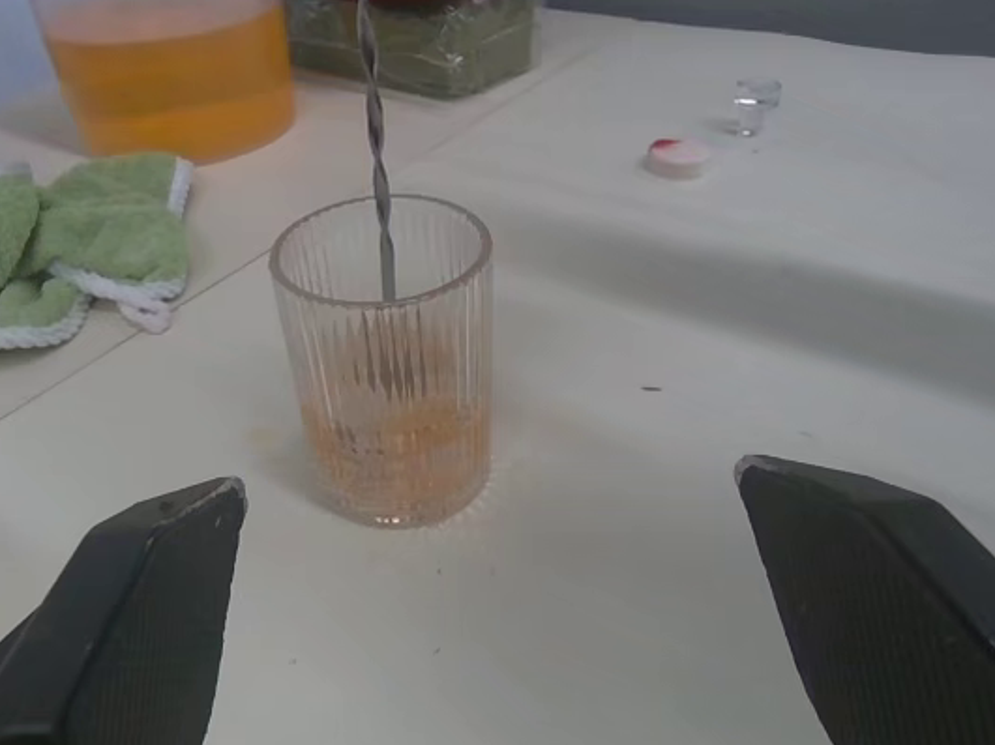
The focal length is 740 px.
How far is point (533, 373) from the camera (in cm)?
31.8
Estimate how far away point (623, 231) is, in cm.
40.0
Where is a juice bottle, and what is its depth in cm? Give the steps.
Position in the image: (193, 96)
Edge pixels: (57, 69), (289, 69)
Apparent span = 289 − 57 = 232 px
Physical span ≈ 14.8 cm
Distance from the camera = focal length × physical span / apparent span = 740 × 14.8 / 232 = 47.2 cm
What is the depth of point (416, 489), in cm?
25.4
